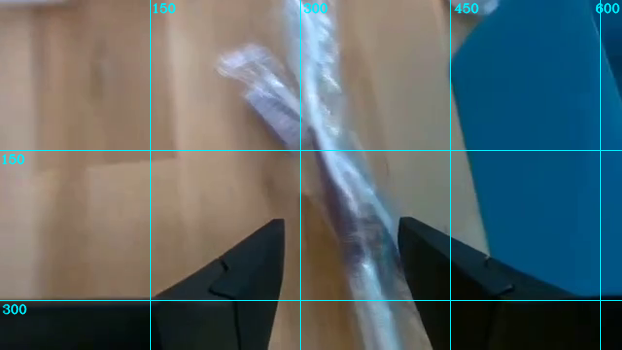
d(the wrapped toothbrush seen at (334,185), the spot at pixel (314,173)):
1.0cm
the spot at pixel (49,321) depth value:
3.5cm
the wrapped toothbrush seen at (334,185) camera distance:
13.0cm
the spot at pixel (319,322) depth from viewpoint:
11.9cm
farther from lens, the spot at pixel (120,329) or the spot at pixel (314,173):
The spot at pixel (314,173)
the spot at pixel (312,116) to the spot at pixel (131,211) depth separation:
2.0cm
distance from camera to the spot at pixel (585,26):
9.6cm
